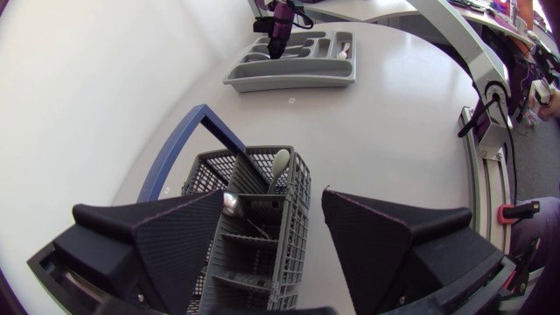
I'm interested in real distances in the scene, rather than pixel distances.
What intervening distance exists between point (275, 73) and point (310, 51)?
0.122 meters

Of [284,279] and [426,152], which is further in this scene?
[426,152]

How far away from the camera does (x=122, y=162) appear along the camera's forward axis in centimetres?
54.6

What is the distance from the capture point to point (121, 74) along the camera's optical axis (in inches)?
19.67

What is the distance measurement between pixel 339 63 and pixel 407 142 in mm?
264

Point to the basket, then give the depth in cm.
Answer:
(301, 232), 22.0 cm

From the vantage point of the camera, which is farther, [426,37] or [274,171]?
[426,37]

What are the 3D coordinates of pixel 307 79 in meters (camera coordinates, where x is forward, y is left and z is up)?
(0.440, -0.083, 0.148)

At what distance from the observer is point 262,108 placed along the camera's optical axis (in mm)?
491

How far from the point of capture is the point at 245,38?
3.381ft

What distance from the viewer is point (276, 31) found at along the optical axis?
467 mm

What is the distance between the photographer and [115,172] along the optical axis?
52.2 centimetres

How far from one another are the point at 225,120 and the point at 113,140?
1.343 ft

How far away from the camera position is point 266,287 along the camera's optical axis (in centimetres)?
15.8

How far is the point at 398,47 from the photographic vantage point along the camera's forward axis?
1.533 ft

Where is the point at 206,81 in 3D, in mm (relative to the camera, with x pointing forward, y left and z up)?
(733, 261, 242)

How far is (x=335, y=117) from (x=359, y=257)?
0.354 m

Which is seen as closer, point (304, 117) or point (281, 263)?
point (281, 263)
